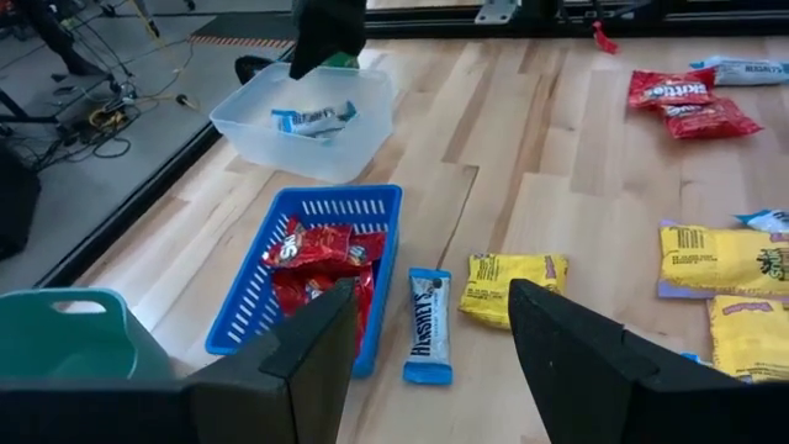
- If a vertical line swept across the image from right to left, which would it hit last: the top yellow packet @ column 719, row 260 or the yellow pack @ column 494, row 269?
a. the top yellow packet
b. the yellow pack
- b.
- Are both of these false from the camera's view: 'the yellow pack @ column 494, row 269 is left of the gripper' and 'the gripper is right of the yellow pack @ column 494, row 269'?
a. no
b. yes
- b.
